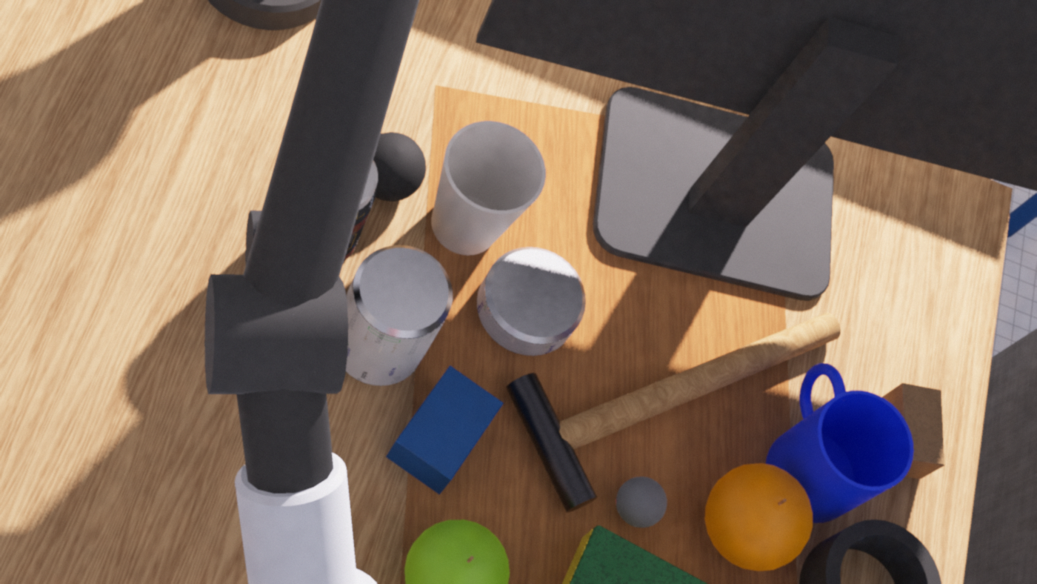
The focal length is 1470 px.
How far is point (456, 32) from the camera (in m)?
1.30
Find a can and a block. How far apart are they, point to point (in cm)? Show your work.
Can: pixel (531, 301), depth ≈ 117.7 cm
Block: pixel (444, 430), depth ≈ 110.6 cm
Gap across the image ≈ 11.7 cm
Depth gap = 117.7 - 110.6 = 7.1 cm
Distance = √(gap across the image² + depth gap²) = √(11.7² + 7.1²) = 13.7 cm
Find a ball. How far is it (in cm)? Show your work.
Position in the image: (398, 167)
Edges: (398, 133), (402, 199)
Apparent span = √((402 - 398)² + (199 - 133)²) = 66 px
True span ≈ 5.4 cm
Distance = focal length · true span / apparent span = 1470 · 5.4 / 66 = 120.3 cm
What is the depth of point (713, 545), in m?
1.17
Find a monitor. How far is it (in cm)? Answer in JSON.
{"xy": [794, 101], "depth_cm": 111.2}
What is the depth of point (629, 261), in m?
1.26
